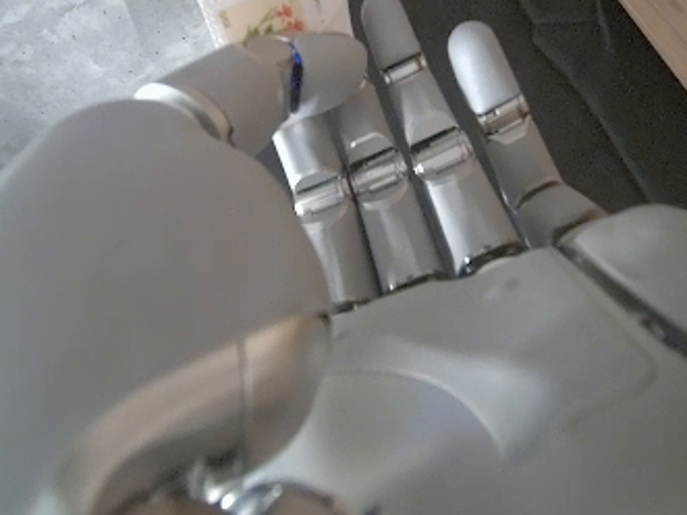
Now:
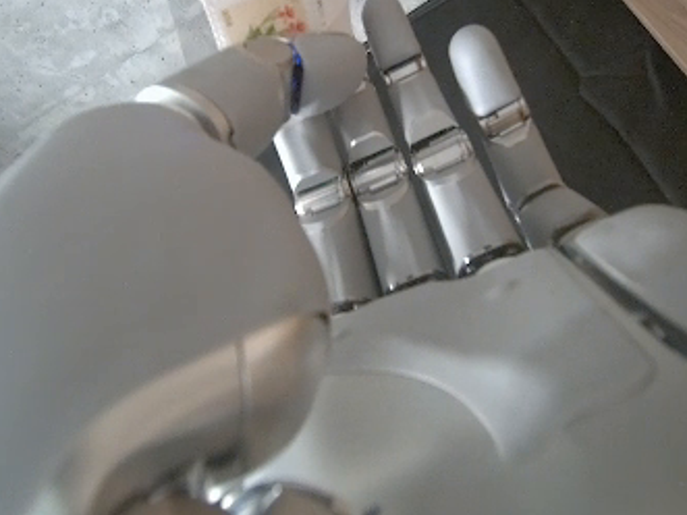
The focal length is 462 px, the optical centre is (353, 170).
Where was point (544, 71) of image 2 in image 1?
[499, 18]
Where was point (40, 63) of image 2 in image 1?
out of view
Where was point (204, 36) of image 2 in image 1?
out of view
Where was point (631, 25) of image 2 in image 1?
out of view
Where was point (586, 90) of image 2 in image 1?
[538, 36]
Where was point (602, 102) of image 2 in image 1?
[554, 49]
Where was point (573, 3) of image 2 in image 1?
out of view
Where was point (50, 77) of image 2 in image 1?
out of view
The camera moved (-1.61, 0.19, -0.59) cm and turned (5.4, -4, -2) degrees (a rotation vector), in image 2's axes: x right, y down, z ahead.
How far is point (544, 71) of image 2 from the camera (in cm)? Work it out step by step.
In image 1: (499, 18)
Lens distortion: small, but non-square pixels can throw off triangulation
Depth: about 67.8 cm
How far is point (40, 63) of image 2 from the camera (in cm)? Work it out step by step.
In image 1: out of view, so can't triangulate
Depth: about 104.8 cm
